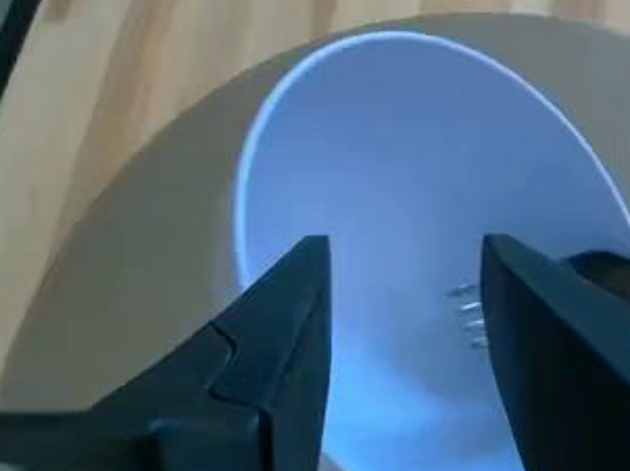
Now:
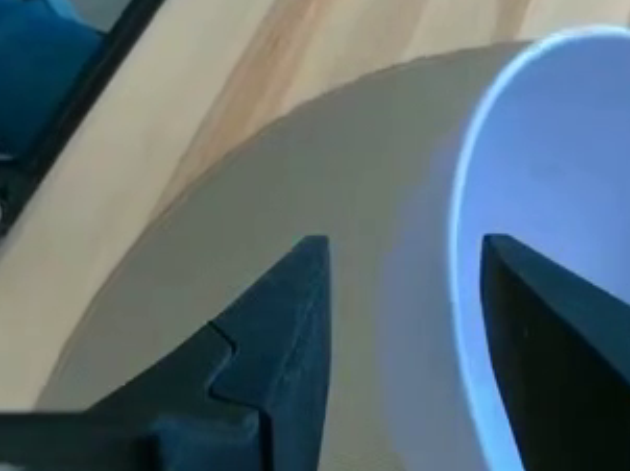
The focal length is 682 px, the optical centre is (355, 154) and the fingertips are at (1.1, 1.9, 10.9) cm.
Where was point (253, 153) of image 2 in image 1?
[127, 184]
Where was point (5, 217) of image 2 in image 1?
out of view
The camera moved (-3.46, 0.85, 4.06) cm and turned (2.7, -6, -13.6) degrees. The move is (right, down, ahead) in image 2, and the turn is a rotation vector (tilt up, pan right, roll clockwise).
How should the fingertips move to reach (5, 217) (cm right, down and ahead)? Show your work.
In image 1: out of view, so can't triangulate
Estimated depth ≈ 29.9 cm
Right of the camera ≈ -15.5 cm
Down from the camera ≈ 2.8 cm
From the fingertips = (right, down, depth) - fingertips = (-15.5, 2.8, 29.9) - (1.1, 1.9, 10.9) = (-16.6, 0.9, 19.0) cm
Would closing now pinch that exact spot? no
